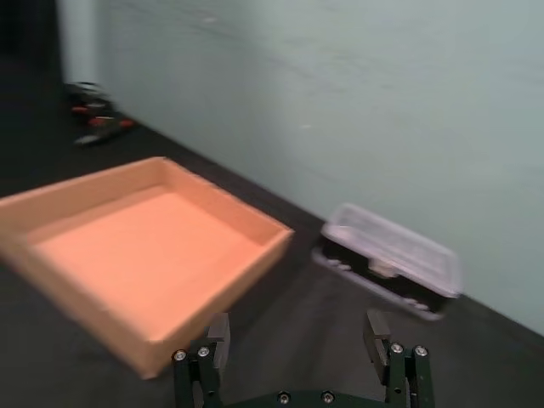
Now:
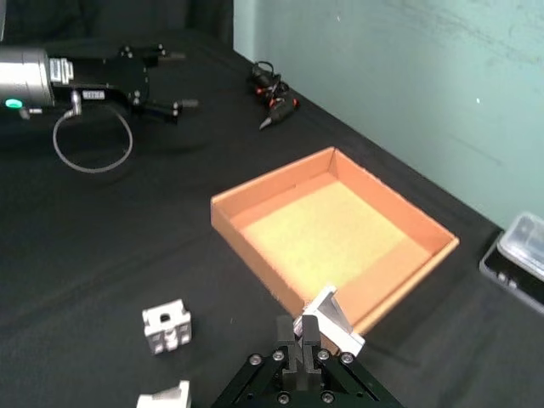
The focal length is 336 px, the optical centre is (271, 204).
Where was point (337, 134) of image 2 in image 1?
[172, 153]
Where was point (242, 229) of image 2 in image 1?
[35, 245]
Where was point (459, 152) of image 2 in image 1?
[299, 174]
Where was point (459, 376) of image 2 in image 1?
[300, 364]
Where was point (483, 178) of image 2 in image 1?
[321, 196]
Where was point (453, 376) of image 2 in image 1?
[294, 366]
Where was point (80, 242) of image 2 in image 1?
out of view
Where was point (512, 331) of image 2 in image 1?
[348, 310]
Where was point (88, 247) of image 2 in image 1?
out of view
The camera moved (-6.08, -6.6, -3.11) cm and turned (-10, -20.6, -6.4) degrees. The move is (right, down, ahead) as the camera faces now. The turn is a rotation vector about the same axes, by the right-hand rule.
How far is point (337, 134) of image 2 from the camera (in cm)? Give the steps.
Match in image 1: (172, 153)
Lens distortion: small
Corrected for the turn = (172, 153) rotated by (10, 20.6, 6.4) degrees = (304, 89)
Shift in y = 89 - 134 = -45 px
Pixels from centre = 89 - 204 = -115 px
Depth = (focal length · move down - pixels from centre · move ahead) / shift = (336 · (-6.6) - (-115) · (-3.11)) / (-45) = (-2217.6 - 357.65) / (-45) = -2575.25 / (-45) = 57.2 cm
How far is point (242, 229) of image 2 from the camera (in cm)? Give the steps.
Match in image 1: (35, 245)
Lens distortion: small
Corrected for the turn = (35, 245) rotated by (10, 20.6, 6.4) degrees = (185, 168)
Shift in y = 168 - 229 = -61 px
Pixels from centre = 168 - 204 = -36 px
Depth = (focal length · move down - pixels from centre · move ahead) / shift = (336 · (-6.6) - (-36) · (-3.11)) / (-61) = (-2217.6 - 111.96) / (-61) = -2329.56 / (-61) = 38.2 cm
